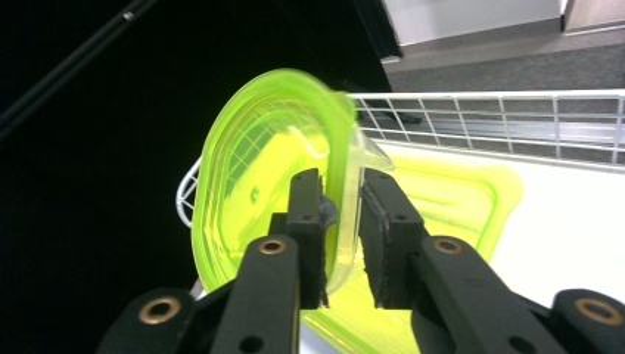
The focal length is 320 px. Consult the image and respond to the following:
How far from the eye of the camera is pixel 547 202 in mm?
180

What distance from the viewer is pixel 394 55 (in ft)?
5.788

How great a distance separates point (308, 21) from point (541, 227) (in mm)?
1296

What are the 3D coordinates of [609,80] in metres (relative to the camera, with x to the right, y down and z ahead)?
(0.996, -0.322, 1.067)

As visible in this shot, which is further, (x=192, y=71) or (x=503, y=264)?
(x=192, y=71)

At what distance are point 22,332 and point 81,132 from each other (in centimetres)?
60.5

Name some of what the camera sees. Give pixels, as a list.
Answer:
- green lid [282,183]

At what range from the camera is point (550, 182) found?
185 mm

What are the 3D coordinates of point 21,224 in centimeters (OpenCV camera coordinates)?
(-80.9, 13.5, 88.6)

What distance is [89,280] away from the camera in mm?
1020

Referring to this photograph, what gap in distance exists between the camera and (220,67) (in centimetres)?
118.2

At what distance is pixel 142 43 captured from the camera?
0.986m

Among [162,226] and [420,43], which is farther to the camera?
[420,43]

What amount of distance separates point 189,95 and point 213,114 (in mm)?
109

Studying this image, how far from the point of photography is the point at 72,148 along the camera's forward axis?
928 millimetres

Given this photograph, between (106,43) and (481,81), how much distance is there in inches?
54.42

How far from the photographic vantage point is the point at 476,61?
144.4 cm

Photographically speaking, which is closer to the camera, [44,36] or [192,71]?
[44,36]
